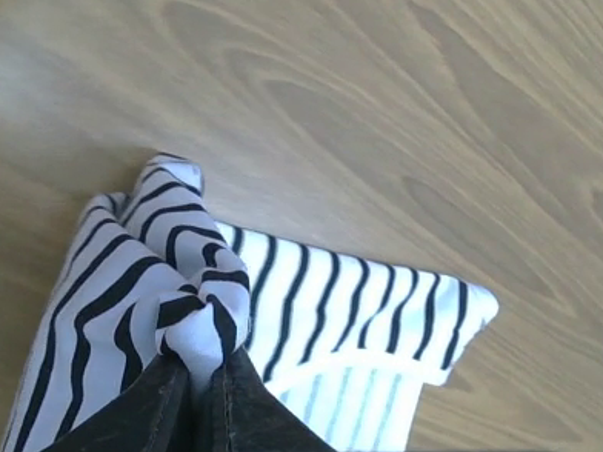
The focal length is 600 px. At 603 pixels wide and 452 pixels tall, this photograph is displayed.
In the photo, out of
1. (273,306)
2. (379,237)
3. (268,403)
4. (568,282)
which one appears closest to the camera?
(268,403)

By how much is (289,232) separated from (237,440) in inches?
8.87

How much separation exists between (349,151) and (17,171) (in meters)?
0.161

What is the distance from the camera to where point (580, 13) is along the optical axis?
381 millimetres

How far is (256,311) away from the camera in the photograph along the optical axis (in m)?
0.292

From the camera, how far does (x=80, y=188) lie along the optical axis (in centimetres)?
24.9

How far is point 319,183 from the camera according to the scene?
1.013 ft

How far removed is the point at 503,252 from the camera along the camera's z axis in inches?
15.06

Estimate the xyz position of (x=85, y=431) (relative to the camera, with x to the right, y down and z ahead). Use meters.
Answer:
(-0.031, 0.030, 0.083)

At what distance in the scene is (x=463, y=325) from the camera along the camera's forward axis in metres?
0.366

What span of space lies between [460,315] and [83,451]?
31.4 cm

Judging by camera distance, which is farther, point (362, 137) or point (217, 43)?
point (362, 137)

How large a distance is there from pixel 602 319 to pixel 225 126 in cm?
31.6

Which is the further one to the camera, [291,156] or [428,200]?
[428,200]

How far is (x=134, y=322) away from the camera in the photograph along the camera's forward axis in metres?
0.146

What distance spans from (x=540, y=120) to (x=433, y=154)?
82 millimetres

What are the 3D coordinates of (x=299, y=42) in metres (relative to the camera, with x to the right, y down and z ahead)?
(-0.002, -0.085, 0.292)

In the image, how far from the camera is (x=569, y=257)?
41.4 cm

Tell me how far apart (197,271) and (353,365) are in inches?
7.41

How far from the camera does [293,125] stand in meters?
0.296

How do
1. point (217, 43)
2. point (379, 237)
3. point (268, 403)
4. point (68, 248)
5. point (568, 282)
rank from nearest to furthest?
point (268, 403) → point (68, 248) → point (217, 43) → point (379, 237) → point (568, 282)

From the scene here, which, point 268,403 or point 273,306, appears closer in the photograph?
point 268,403

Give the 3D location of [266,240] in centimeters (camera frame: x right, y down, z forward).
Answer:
(-1.7, 0.7, 29.5)
